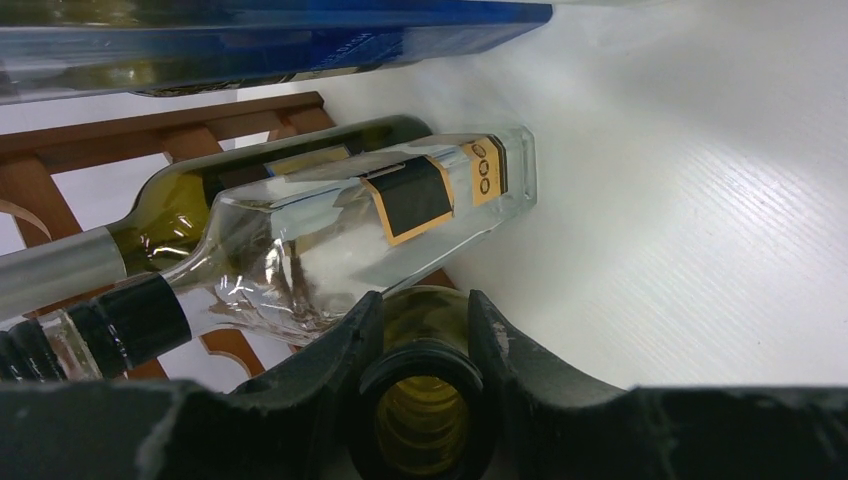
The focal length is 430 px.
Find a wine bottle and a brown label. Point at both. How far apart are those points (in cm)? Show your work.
Wine bottle: at (316, 239), depth ≈ 17.2 cm
Brown label: at (484, 150), depth ≈ 24.8 cm
Difference across the image ≈ 9.2 cm
Depth difference = 24.8 - 17.2 = 7.6 cm
Distance = √(difference across the image² + depth difference²) = √(9.2² + 7.6²) = 11.9 cm
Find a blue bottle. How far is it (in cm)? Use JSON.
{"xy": [83, 47], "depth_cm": 11.2}
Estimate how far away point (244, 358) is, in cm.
46.8
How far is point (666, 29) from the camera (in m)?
0.218
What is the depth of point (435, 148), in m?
0.233
